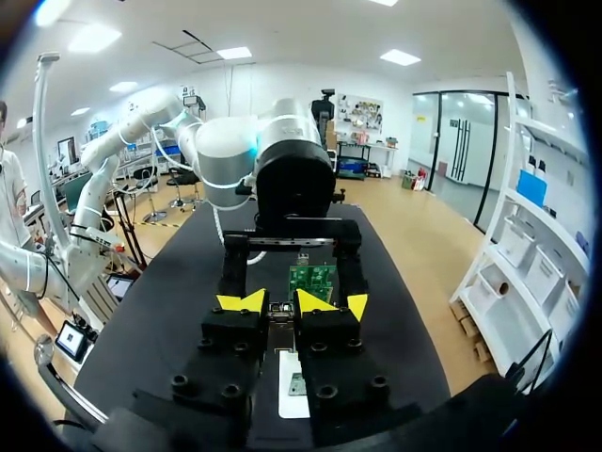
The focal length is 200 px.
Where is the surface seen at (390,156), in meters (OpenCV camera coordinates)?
(2.340, -1.445, 3.978)

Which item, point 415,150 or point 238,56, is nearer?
point 238,56

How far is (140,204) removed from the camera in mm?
2744

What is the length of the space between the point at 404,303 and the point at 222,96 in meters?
4.54

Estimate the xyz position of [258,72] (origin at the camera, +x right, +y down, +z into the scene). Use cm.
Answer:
(-63.3, -306.4, 325.9)

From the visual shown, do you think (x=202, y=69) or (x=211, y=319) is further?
(x=202, y=69)

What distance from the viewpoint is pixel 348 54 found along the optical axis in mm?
2766

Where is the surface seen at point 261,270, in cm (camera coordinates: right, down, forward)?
(-6.8, 12.4, 47.3)

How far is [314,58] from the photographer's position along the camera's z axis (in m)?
3.07

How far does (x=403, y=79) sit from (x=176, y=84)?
17.295 ft

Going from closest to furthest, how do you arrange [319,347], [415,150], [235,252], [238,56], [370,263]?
1. [319,347]
2. [235,252]
3. [370,263]
4. [238,56]
5. [415,150]

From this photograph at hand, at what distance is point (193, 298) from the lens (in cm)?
37.4

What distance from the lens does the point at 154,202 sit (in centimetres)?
279.4

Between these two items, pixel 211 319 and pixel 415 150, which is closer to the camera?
pixel 211 319

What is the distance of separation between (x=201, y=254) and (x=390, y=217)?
2420mm

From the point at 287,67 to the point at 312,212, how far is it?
434.5 cm

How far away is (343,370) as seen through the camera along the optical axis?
0.202ft

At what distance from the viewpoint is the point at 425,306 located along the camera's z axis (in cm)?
112.1

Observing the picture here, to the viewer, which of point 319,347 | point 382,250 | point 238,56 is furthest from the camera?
point 238,56

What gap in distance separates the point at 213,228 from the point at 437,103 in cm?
467.4

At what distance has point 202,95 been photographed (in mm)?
3469

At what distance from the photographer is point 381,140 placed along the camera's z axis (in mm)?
3864

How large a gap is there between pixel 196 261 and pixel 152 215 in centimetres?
252.3
